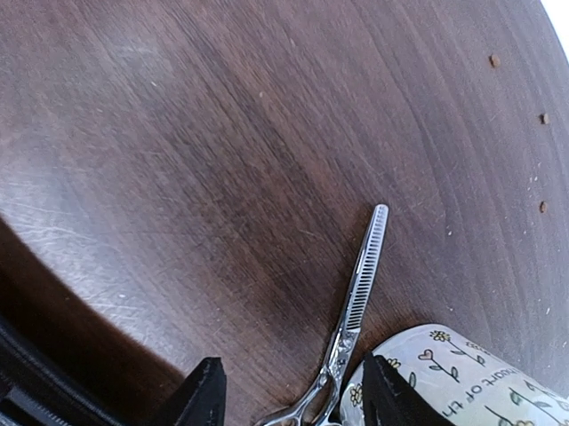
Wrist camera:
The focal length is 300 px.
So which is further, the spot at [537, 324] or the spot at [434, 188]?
spot at [537, 324]
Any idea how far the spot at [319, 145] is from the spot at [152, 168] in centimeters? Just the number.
7.0
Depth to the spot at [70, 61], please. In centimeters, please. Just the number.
9.4
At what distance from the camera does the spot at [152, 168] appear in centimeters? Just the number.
11.0
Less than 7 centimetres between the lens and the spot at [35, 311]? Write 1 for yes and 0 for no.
0
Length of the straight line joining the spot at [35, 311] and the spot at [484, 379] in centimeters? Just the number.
20.0
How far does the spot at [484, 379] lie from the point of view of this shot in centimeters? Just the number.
9.1
